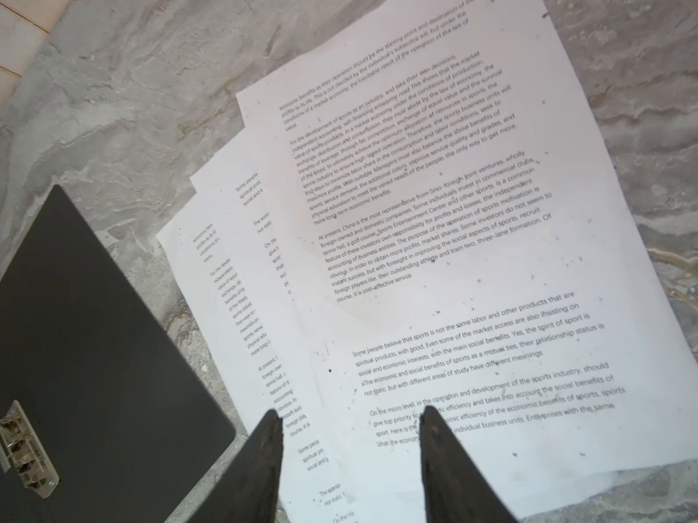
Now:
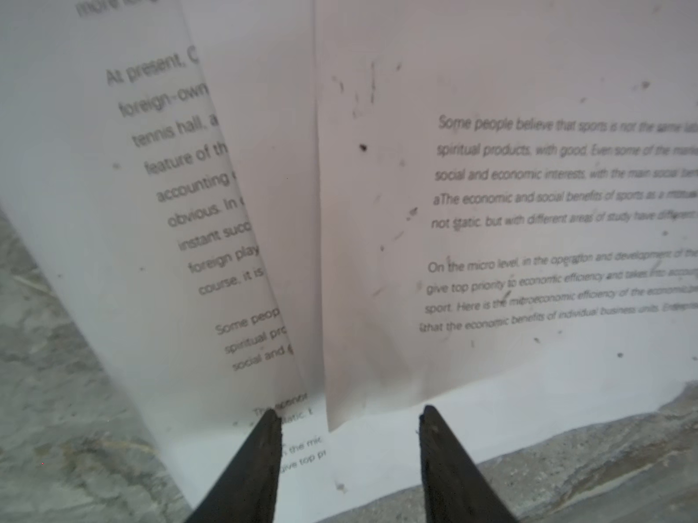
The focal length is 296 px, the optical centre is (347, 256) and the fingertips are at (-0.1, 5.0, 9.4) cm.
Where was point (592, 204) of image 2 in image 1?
[441, 368]
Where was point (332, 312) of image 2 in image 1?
[338, 439]
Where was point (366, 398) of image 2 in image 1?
[366, 486]
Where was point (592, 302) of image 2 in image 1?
[473, 420]
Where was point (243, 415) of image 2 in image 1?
[316, 496]
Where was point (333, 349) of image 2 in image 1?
[343, 456]
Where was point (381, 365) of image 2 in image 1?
[366, 466]
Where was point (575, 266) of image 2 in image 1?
[449, 401]
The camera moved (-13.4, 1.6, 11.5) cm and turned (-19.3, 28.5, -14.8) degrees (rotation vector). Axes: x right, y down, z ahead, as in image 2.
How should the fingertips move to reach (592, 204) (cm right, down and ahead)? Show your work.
Same point in image 1: (441, 368)
Lens distortion: small
With the camera's turn undone = (441, 368) rotated by (19.3, -28.5, 14.8) degrees = (272, 262)
Disparity in x = 272 - 592 = -320 px
Pixels from centre = 272 - 347 = -75 px
Depth = (focal length · move right - pixels from centre · move ahead) / disparity = (296 · (-13.4) - (-75) · 11.5) / (-320) = (-3966.4 - (-862.5)) / (-320) = -3103.9 / (-320) = 9.7 cm
Right of the camera = (x - centre x) · depth / focal length = (592 - 347) · 9.7 / 296 = 8.0 cm
Down from the camera = (y - centre y) · depth / focal length = (204 - 256) · 9.7 / 296 = -1.7 cm
From the fingertips = (right, down, depth) - fingertips = (8.0, -1.7, 9.7) - (-0.1, 5.0, 9.4) = (8.1, -6.7, 0.3) cm
Would closing now pinch that exact spot? no
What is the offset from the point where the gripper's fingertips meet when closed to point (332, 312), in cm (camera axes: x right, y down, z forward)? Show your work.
Same point in image 1: (338, 439)
Lens distortion: small
With the camera's turn undone = (338, 439) rotated by (19.3, -28.5, 14.8) degrees = (149, 312)
Disparity in x = 149 - 332 = -183 px
Pixels from centre = 149 - 347 = -198 px
Depth = (focal length · move right - pixels from centre · move ahead) / disparity = (296 · (-13.4) - (-198) · 11.5) / (-183) = (-3966.4 - (-2277)) / (-183) = -1689.4 / (-183) = 9.2 cm
Right of the camera ≈ -0.4 cm
Down from the camera ≈ 1.6 cm
From the fingertips = (right, down, depth) - fingertips = (-0.4, 1.6, 9.2) - (-0.1, 5.0, 9.4) = (-0.3, -3.4, -0.2) cm
Would closing now pinch that exact spot? no
